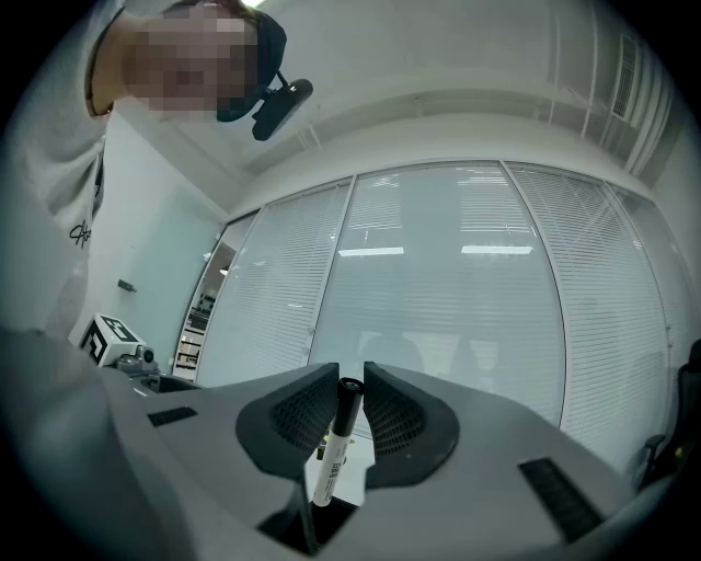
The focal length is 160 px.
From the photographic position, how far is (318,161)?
159.3 cm

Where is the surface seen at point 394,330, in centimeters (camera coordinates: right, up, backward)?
(17.5, -19.2, -63.2)

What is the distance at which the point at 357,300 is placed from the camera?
2.450 feet

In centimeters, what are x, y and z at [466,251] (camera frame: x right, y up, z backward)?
(51.0, 13.6, -64.1)

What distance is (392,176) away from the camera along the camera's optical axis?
1.038 m

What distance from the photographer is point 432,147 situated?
1.020 metres

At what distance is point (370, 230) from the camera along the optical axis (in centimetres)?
89.2

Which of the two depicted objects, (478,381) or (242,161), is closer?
(478,381)

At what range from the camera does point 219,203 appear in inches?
76.05

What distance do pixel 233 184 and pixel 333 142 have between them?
1.710 meters

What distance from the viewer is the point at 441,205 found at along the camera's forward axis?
2.577 ft

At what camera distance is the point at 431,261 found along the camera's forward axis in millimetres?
689

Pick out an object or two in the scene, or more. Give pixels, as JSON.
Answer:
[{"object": "pen", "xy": [333, 450]}]

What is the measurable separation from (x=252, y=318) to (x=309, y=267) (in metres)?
0.497

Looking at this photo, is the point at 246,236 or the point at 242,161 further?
the point at 242,161

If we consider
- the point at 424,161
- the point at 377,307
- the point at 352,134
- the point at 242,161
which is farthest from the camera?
the point at 242,161

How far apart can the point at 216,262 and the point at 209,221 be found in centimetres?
58.6

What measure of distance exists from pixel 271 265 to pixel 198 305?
1508 mm
